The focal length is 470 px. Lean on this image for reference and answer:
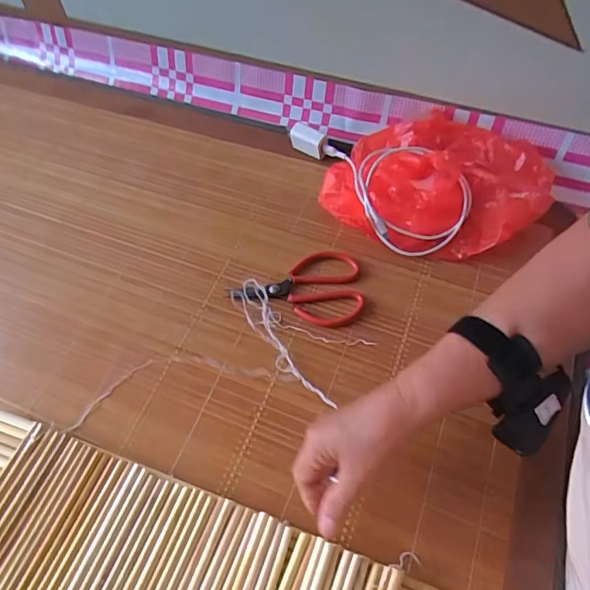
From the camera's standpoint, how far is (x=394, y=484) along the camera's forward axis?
432 millimetres

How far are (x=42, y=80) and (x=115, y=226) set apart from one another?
0.351 metres

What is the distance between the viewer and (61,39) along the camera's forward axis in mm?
754

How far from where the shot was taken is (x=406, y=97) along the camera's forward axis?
0.593 m

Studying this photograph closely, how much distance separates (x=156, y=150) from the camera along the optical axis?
2.187ft

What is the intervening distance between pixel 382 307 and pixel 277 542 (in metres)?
0.262

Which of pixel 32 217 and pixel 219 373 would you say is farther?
pixel 32 217

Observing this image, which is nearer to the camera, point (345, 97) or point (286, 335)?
point (286, 335)

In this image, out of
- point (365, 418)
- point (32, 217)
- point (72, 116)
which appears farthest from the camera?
point (72, 116)

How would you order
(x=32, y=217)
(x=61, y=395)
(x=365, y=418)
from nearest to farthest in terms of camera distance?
(x=365, y=418)
(x=61, y=395)
(x=32, y=217)

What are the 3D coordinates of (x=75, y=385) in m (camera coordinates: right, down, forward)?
(-0.234, 0.096, 0.495)

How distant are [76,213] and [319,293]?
34.2 cm

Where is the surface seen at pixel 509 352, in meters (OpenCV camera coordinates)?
(0.159, 0.043, 0.349)

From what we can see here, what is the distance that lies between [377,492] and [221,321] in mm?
241

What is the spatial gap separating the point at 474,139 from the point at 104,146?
0.510 m

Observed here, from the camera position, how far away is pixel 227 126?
2.284 ft

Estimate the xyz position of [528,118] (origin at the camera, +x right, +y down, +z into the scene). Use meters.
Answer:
(0.278, -0.210, 0.562)

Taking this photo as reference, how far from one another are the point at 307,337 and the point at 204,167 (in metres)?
0.302

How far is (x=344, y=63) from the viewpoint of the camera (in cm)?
59.1

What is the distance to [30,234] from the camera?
0.601m

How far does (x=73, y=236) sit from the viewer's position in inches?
23.59

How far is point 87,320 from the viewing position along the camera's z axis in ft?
1.753

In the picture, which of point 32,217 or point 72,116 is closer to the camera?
point 32,217
